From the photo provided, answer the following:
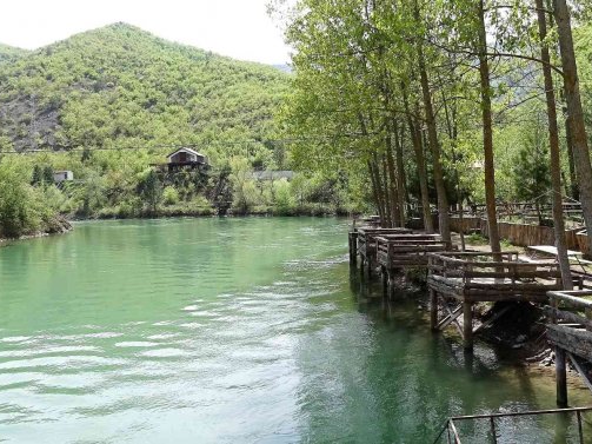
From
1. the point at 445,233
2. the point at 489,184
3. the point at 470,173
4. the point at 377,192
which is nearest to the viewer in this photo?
the point at 489,184

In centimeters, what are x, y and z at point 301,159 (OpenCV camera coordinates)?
(31, -332, 3385)

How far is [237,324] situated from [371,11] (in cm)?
1276

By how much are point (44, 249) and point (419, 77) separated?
137 ft

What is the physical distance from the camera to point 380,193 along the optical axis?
125ft

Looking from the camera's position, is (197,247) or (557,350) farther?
(197,247)

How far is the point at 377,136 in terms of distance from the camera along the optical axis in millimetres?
26679

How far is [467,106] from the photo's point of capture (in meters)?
27.5

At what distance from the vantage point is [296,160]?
34.2 meters

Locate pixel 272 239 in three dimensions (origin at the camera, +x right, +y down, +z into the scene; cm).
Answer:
(-213, 160, 5743)

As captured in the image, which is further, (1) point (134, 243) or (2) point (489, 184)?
(1) point (134, 243)

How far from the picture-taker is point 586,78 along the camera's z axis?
21.8 m

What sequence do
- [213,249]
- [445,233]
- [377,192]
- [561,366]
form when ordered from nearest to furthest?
[561,366]
[445,233]
[377,192]
[213,249]

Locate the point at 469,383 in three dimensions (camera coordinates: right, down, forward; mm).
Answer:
(3642, 3399, 13555)

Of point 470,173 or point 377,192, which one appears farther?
point 377,192

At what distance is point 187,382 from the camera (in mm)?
14595

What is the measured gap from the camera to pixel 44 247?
5560cm

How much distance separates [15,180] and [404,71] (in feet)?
203

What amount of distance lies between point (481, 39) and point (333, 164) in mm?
20733

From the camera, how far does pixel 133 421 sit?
12194mm

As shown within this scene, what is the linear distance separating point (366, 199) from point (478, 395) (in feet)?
141

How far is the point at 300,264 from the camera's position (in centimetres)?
3679

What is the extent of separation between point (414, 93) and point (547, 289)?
31.9 feet
